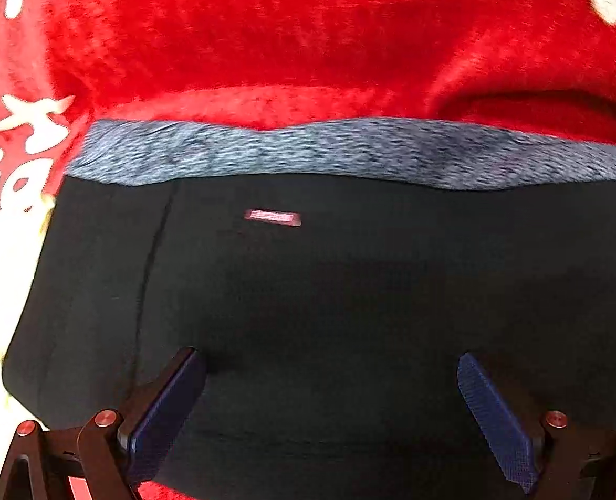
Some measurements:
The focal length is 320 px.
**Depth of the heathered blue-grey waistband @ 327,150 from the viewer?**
14.8 centimeters

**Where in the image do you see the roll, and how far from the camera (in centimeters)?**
not in the image

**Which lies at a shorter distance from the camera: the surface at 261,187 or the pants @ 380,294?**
the pants @ 380,294

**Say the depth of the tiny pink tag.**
14.7 centimeters

